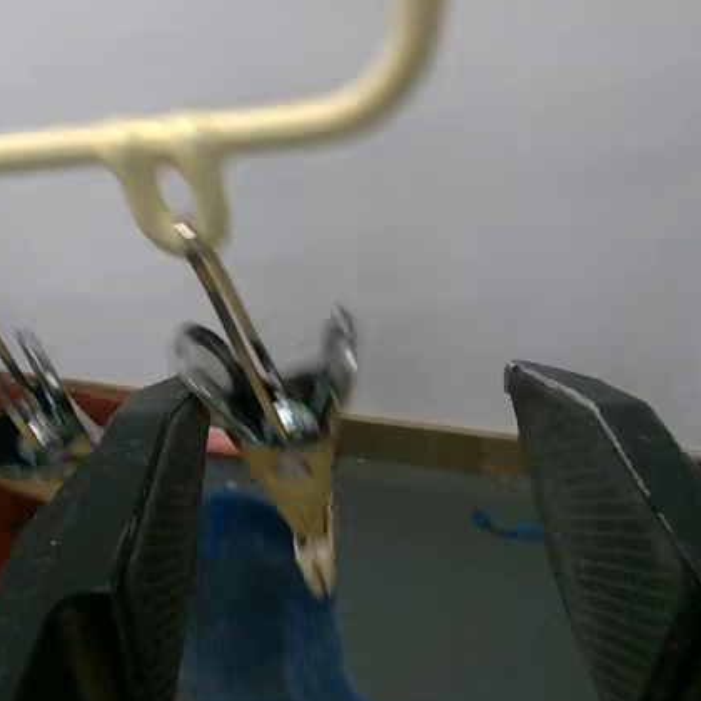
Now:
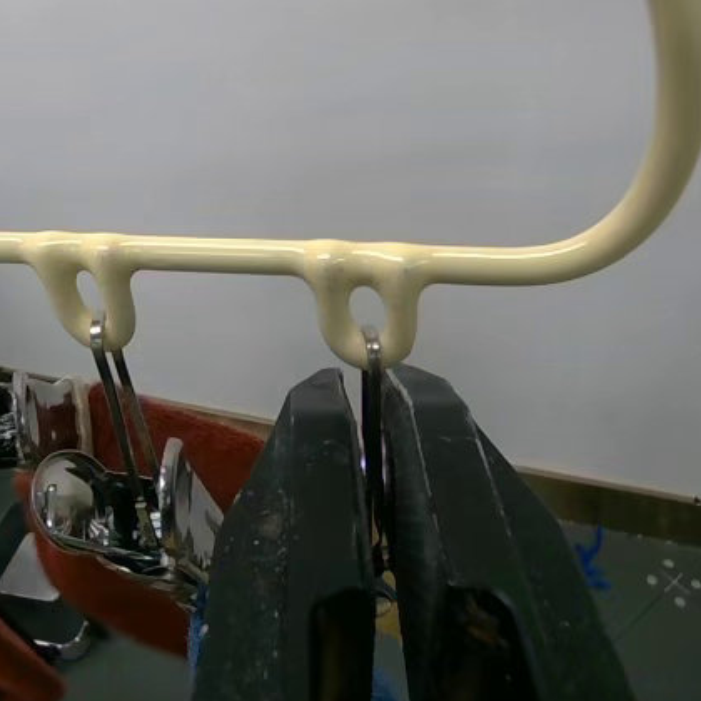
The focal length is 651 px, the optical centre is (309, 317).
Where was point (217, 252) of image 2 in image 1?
moved
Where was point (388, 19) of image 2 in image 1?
out of view
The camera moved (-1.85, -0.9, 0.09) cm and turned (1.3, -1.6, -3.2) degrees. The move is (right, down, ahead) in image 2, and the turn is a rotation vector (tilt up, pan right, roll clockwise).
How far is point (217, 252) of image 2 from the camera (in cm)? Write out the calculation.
Match in image 1: it moved, so can't triangulate
Depth ≈ 9.9 cm
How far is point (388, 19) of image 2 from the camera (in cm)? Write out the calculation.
Match in image 1: out of view, so can't triangulate
Depth ≈ 67.1 cm
